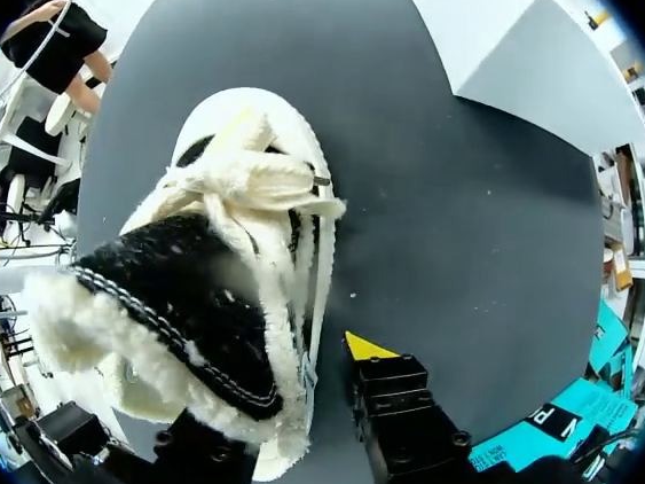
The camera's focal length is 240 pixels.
Operator: Is the gap between the camera and pixel (446,106) smaller than 9 centimeters? Reply YES or NO.
Robot: NO
Operator: Where along the depth axis is pixel (474,281), counting from the camera? [centimeters]
Robot: 15.9 centimeters
Operator: Measure pixel (474,281) to pixel (135,135), straight line. [centimeters]
Robot: 31.7 centimeters
Operator: How distant is pixel (426,147) from pixel (157,110)? [centimeters]
Robot: 23.4 centimeters
Operator: Any idea how far pixel (418,106) is from pixel (446,106)? [centimeters]
Robot: 2.8 centimeters
Operator: Depth to pixel (135,135), please. [centimeters]
Robot: 15.8 centimeters
Operator: Under 30 centimeters from the camera, pixel (426,147)? Reply YES or NO.
Robot: YES
